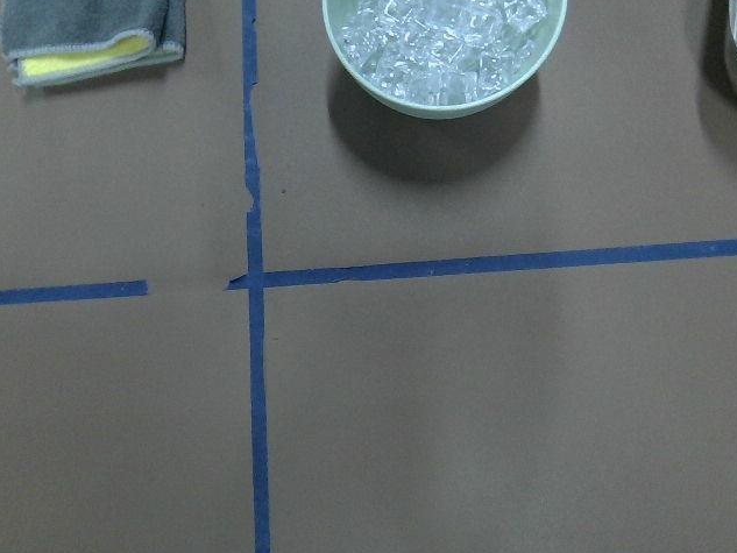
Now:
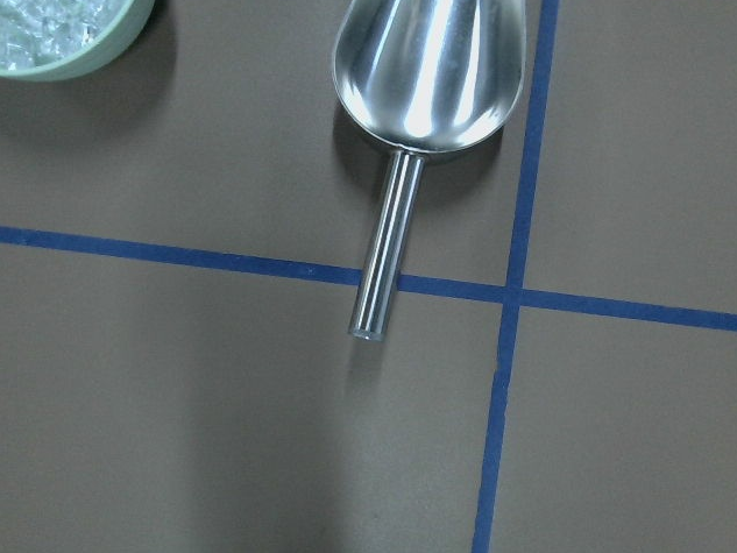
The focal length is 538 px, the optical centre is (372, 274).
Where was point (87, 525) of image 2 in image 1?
[549, 540]
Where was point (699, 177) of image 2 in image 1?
out of view
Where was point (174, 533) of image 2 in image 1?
[639, 532]
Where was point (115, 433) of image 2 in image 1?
[558, 440]
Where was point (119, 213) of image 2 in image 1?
[518, 229]
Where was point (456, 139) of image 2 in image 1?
out of view
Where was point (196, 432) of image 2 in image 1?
[638, 424]
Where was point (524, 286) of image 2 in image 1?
out of view
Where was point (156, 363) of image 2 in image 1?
[584, 363]
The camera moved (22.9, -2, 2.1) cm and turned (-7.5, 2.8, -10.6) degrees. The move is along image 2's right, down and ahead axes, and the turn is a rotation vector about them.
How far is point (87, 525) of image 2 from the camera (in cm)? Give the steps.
Match in image 1: (549, 540)
Lens distortion: small
Without the rotation = (549, 540) rotated by (7.5, -2.8, 10.6) degrees = (470, 478)
Parallax in x = 470 - 87 = 383 px
Pixels from centre = 470 - 372 = 98 px
Depth = (focal length * move right - pixels from centre * move ahead) / parallax = (538 * 22.9 - 98 * 2.1) / 383 = (12320.2 - 205.8) / 383 = 12114.4 / 383 = 31.6 cm
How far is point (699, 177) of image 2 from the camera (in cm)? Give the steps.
Match in image 1: out of view, so can't triangulate
Depth by eye ≈ 30.6 cm
